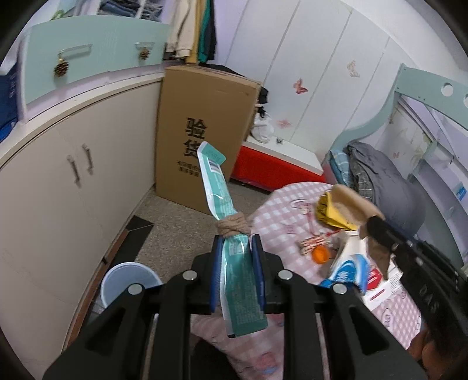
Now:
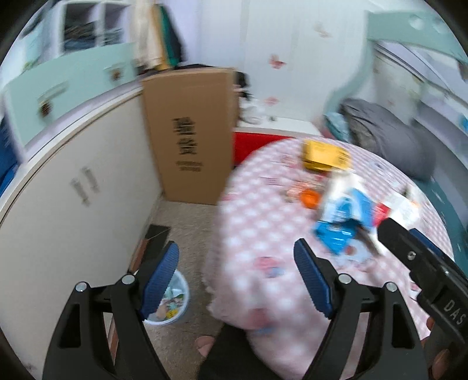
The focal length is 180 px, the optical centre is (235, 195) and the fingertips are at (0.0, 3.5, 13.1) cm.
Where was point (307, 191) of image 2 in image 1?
[318, 246]
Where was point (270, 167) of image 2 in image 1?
[289, 213]
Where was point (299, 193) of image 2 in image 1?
[311, 246]
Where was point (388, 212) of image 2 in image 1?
[380, 278]
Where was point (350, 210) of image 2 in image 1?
[354, 275]
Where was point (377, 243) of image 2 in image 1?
[366, 304]
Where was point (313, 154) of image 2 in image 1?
[330, 210]
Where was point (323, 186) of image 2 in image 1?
[332, 243]
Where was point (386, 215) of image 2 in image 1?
[378, 280]
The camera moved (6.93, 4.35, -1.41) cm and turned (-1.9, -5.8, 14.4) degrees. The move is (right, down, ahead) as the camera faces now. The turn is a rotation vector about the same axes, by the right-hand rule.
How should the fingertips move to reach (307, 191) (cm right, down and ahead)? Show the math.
Same point in image 1: (318, 246)
Lens distortion: too large to triangulate
Depth ~ 27.4 cm
Right of the camera ~ 11.6 cm
Down from the camera ~ -0.6 cm
From the fingertips = (right, down, depth) - fingertips = (11.6, -0.6, 27.4) - (0.0, 3.5, 13.1) = (11.6, -4.1, 14.3) cm
If I closed now, would that point be between the fingertips? no
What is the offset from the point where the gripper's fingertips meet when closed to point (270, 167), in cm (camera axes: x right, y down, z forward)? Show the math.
Same point in image 1: (289, 213)
Lens distortion: small
Without the rotation = (289, 213) rotated by (1.9, 5.8, -14.4) degrees = (311, 191)
Shift in x = 311 - 270 = 41 px
Pixels from centre = 311 - 235 = 76 px
Depth = (focal length * move right - pixels from centre * move ahead) / shift = (180 * 6.93 - 76 * (-1.41)) / 41 = (1247.4 - (-107.16)) / 41 = 1354.56 / 41 = 33.0 cm
Right of the camera ~ 6.6 cm
Down from the camera ~ -5.1 cm
From the fingertips = (right, down, depth) - fingertips = (6.6, -5.1, 33.0) - (0.0, 3.5, 13.1) = (6.6, -8.6, 19.9) cm
If I closed now, would that point be between the fingertips? no
